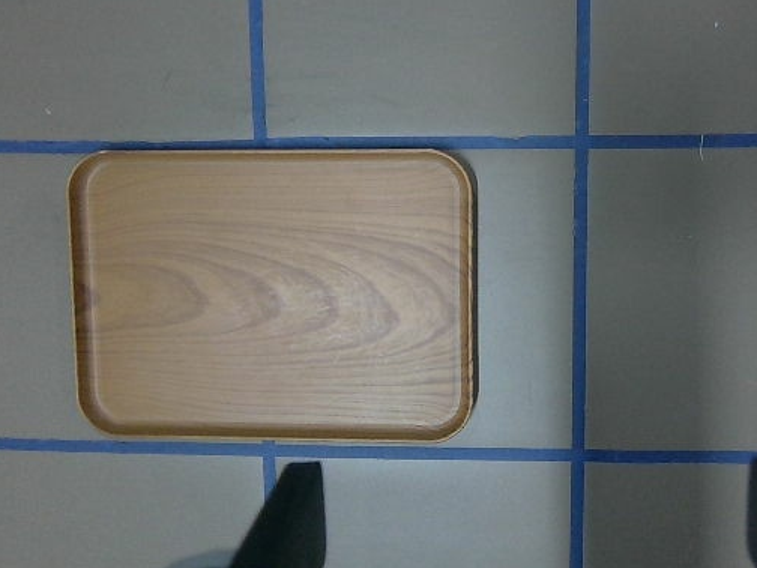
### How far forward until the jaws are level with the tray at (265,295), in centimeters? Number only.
37

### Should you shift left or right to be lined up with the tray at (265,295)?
left

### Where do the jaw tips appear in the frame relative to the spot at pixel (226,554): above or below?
above

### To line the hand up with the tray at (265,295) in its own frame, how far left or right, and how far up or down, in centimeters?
18 to the left, 4 down

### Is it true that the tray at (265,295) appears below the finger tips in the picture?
no

